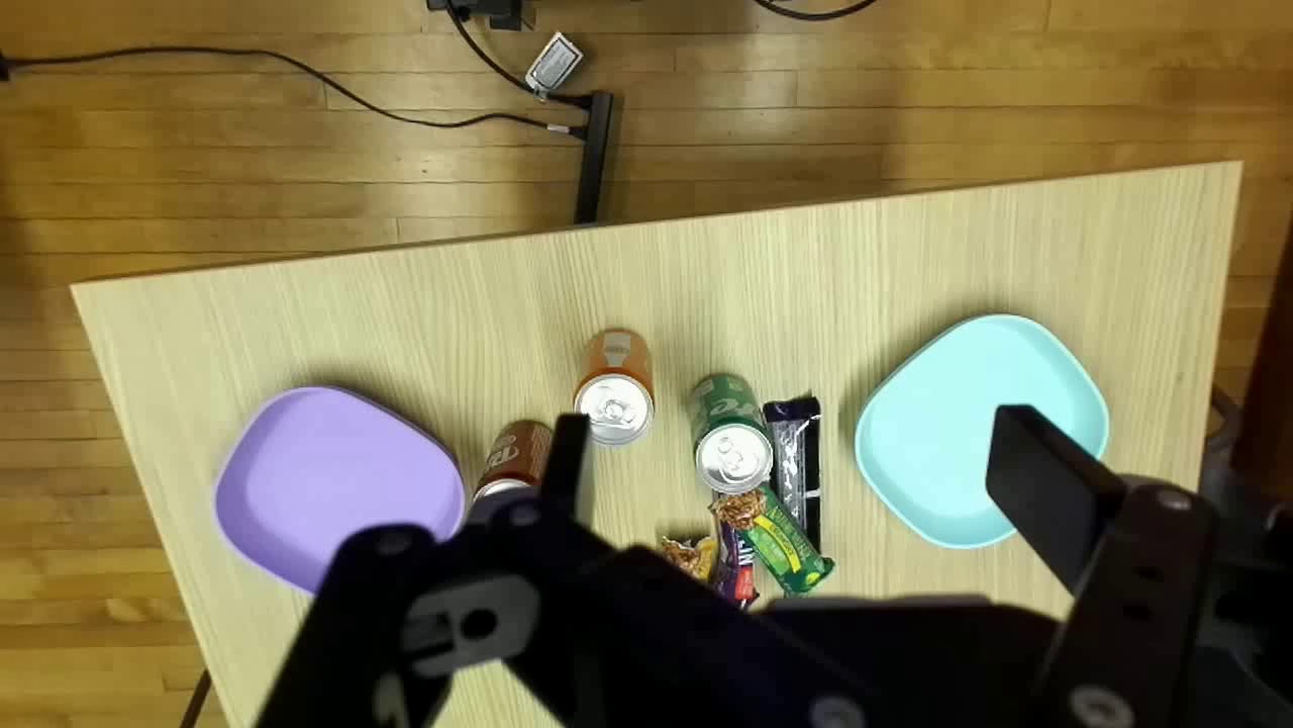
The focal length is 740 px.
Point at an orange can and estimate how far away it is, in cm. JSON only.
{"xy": [612, 395], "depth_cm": 50.2}
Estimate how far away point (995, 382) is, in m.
0.615
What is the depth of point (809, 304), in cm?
59.1
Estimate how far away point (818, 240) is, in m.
0.574
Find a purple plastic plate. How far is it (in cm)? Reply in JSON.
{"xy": [338, 471], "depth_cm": 62.2}
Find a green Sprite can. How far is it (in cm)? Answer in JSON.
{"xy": [729, 431], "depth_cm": 51.1}
